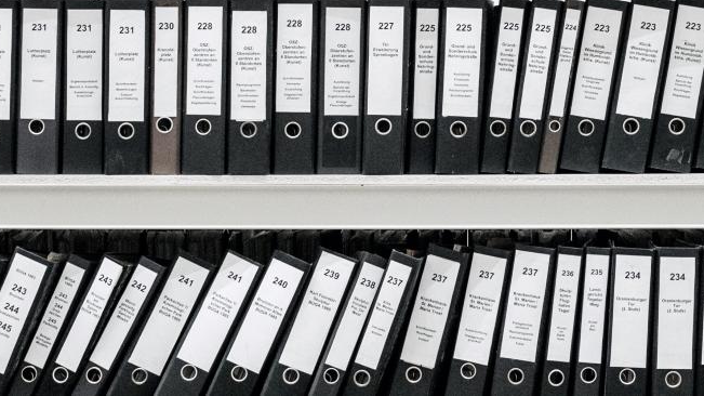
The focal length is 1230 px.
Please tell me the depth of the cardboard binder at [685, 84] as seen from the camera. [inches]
87.9 inches
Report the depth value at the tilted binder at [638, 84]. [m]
2.228 meters
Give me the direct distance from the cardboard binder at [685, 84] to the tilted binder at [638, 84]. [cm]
8.6 centimeters
